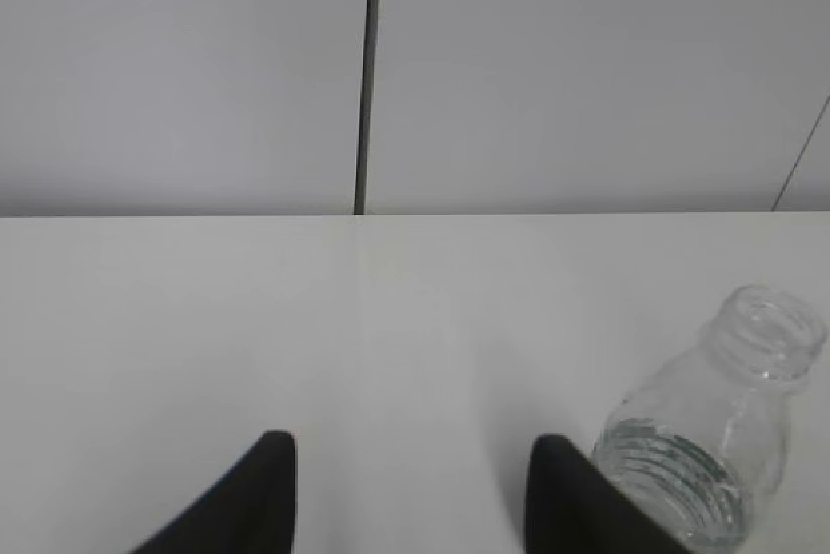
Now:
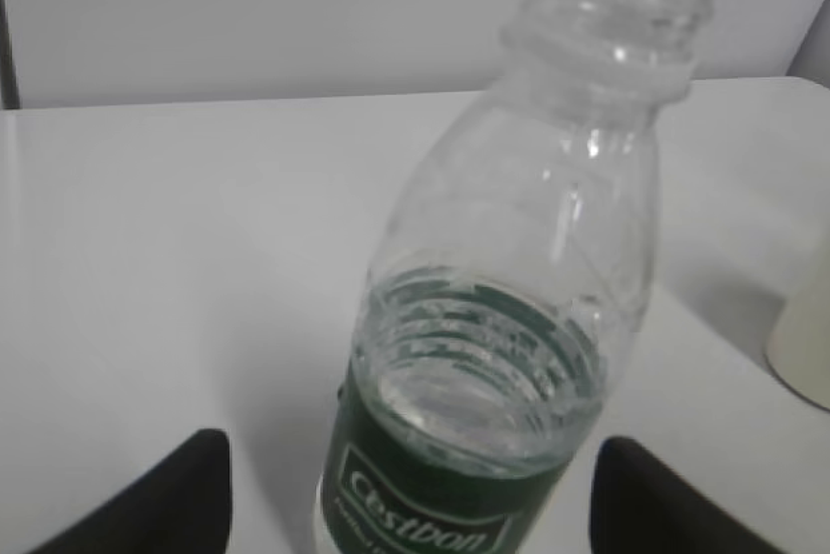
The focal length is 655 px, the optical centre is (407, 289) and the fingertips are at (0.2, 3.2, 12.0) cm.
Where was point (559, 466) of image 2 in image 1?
out of view
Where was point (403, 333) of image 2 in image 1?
[621, 454]
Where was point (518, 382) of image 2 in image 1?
[696, 504]
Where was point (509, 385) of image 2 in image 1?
[690, 504]
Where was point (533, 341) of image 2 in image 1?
[710, 481]
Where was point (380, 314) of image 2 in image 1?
[608, 442]
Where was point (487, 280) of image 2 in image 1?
[683, 435]
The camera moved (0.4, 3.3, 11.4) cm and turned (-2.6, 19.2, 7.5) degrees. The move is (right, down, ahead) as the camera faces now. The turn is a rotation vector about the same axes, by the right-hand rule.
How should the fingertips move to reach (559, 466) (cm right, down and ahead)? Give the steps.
Same point in image 1: out of view, so can't triangulate
Depth ≈ 13.4 cm
Right of the camera = (x - centre x) * depth / focal length = (559 - 407) * 13.4 / 655 = 3.1 cm
Down from the camera = (y - centre y) * depth / focal length = (466 - 289) * 13.4 / 655 = 3.6 cm
Offset = (right, down, depth) - fingertips = (3.1, 3.6, 13.4) - (0.2, 3.2, 12.0) = (2.9, 0.4, 1.4) cm
Between the fingers? maybe
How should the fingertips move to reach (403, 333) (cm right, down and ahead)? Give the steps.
Same point in image 1: (621, 454)
Lens distortion: small
With the camera's turn undone = (621, 454) rotated by (2.6, -19.2, -7.5) degrees = (410, 401)
Shift in y = 401 - 333 = 68 px
Pixels from centre = 401 - 289 = 112 px
Depth = (focal length * move down - pixels from centre * move ahead) / shift = (655 * 3.3 - 112 * 11.4) / 68 = (2161.5 - 1276.8) / 68 = 884.7 / 68 = 13.0 cm
Right of the camera = (x - centre x) * depth / focal length = (403 - 407) * 13.0 / 655 = -0.1 cm
Down from the camera = (y - centre y) * depth / focal length = (333 - 289) * 13.0 / 655 = 0.9 cm
Offset = (right, down, depth) - fingertips = (-0.1, 0.9, 13.0) - (0.2, 3.2, 12.0) = (-0.3, -2.3, 1.0) cm
Between the fingers? no
